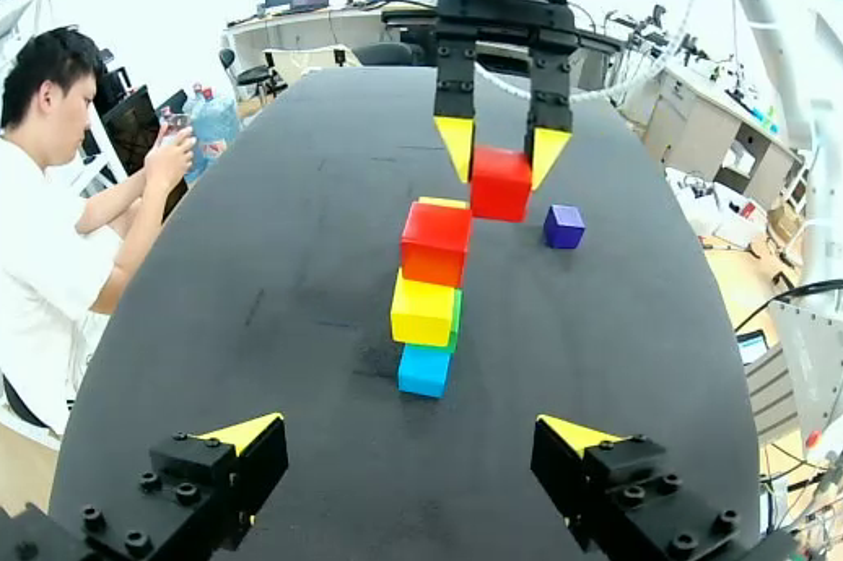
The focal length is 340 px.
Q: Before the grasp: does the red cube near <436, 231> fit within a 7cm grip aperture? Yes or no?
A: Yes.
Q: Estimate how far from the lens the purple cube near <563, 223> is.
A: Roughly 29.0cm.
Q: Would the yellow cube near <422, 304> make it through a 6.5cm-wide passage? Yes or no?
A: Yes.
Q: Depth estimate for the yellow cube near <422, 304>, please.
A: Close to 17.1cm.
